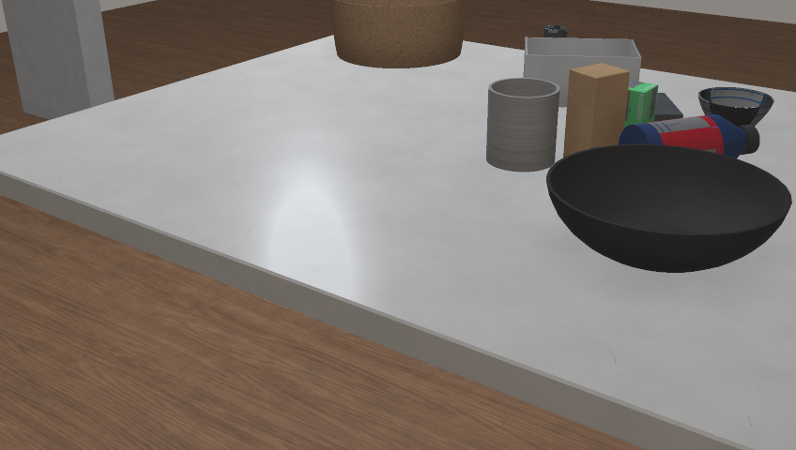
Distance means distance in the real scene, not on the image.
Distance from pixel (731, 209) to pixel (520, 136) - 22.4 centimeters
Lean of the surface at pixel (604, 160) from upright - 20°
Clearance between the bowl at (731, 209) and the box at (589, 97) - 7.0 centimeters
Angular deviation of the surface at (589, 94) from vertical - 0°
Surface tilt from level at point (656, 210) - 33°
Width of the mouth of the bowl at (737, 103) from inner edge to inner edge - 8.0 centimeters
